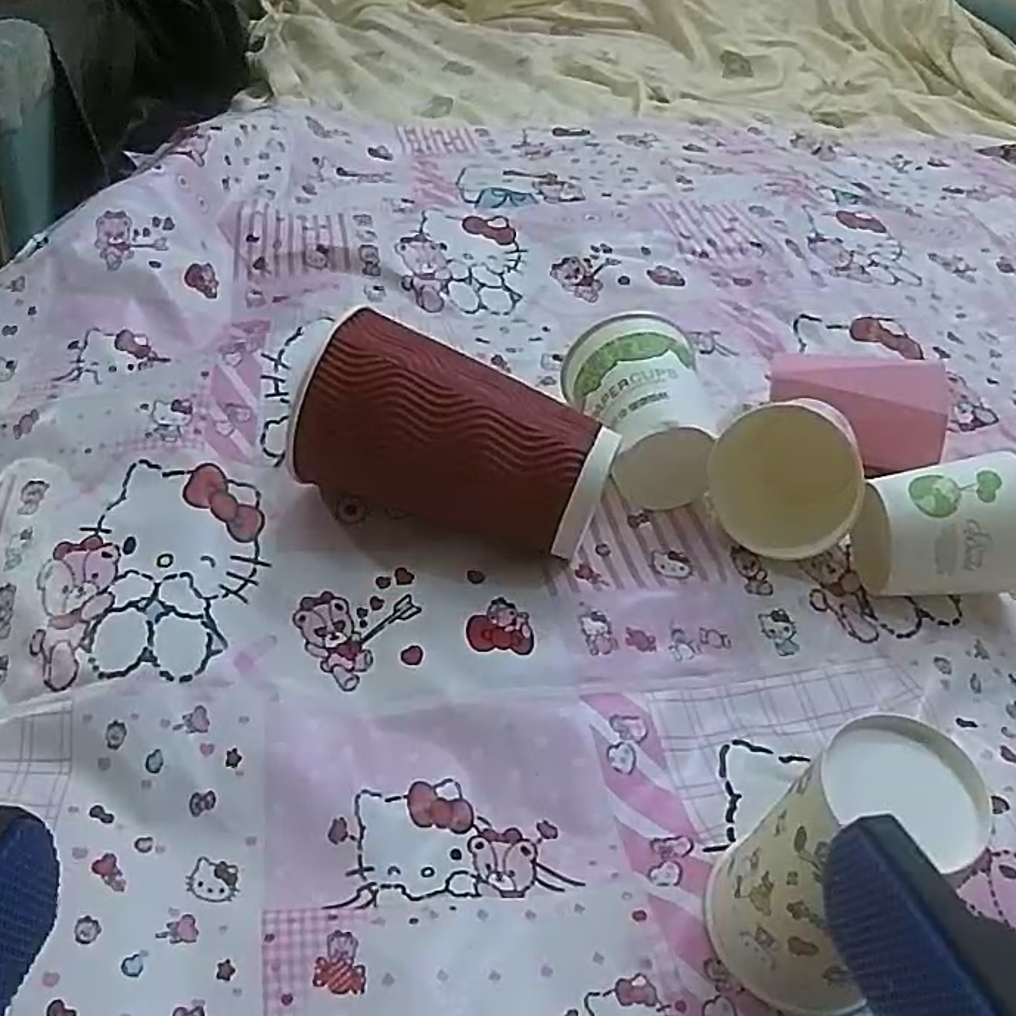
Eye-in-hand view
Q1. Longest visible extent of the dark red ribbed cup at [449, 447]? Answer in a sentence.
A1. That's around 131 millimetres.

Q2. To pick up the dark red ribbed cup at [449, 447], how wide is it across? Answer in a sentence.
A2. It's about 71 millimetres across.

Q3. Estimate how far from the lens the green tree logo at [934, 490] is. Tell me briefly.
A3. 351 millimetres from the camera.

Q4. In the actual world, the dark red ribbed cup at [449, 447] is how far from the rumpled cream blanket at [729, 12]? Answer in a sentence.
A4. The distance is about 1353 millimetres.

Q5. In terms of distance to the camera, which is greater: the dark red ribbed cup at [449, 447] or the pink cup at [861, 395]? Answer in a sentence.
A5. It would be the pink cup.

Q6. What depth does the camera see the rumpled cream blanket at [729, 12] at? Tell me briefly.
A6. Around 1277 millimetres.

